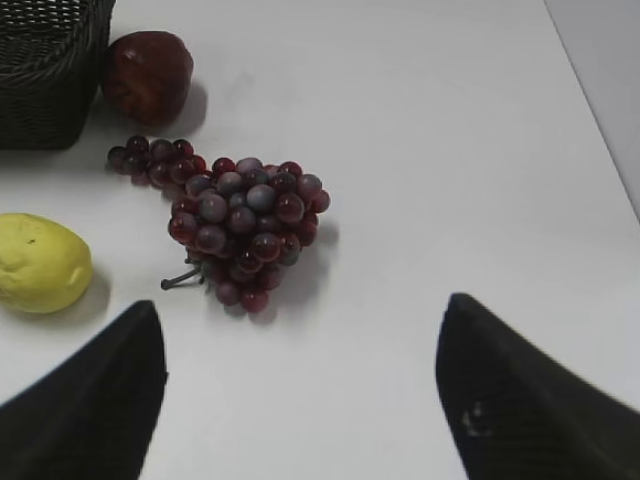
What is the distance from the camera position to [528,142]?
0.485 metres

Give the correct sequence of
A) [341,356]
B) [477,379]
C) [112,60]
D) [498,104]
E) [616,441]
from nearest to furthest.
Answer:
[616,441]
[477,379]
[341,356]
[112,60]
[498,104]

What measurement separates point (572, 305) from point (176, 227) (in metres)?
0.278

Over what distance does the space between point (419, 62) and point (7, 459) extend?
543 mm

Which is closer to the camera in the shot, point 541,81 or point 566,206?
point 566,206

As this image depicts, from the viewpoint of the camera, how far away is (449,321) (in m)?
0.116

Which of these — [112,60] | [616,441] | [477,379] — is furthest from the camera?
[112,60]

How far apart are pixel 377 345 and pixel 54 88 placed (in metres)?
0.283

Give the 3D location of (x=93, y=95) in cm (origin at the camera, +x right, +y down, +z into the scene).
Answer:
(-19.6, -12.5, 46.4)

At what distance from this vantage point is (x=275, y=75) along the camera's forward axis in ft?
1.706

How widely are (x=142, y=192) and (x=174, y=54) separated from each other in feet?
0.382

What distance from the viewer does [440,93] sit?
1.708ft

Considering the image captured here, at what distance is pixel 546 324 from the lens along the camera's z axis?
1.242 ft

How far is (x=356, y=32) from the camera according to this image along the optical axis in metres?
0.573

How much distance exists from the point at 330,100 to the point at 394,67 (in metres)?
0.085

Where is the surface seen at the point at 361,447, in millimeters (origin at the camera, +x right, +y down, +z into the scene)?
(24, 121, 321)

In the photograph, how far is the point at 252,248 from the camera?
1.045 ft

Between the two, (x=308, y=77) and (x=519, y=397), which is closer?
(x=519, y=397)

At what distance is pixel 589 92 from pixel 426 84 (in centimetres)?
16.0

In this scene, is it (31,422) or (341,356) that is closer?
(31,422)

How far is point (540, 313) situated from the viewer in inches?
15.10

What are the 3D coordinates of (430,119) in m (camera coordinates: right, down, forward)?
(0.101, -0.110, 0.496)

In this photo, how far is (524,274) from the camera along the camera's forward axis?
15.83 inches
